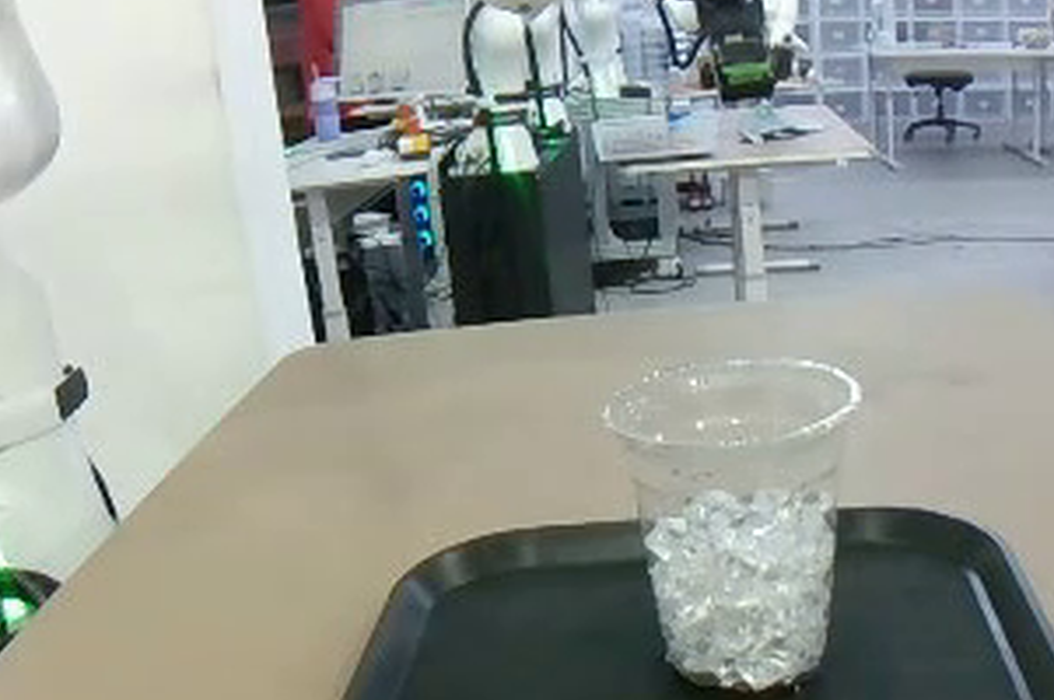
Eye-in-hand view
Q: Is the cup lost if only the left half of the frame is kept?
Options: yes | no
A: yes
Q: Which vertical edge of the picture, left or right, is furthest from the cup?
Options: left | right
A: left
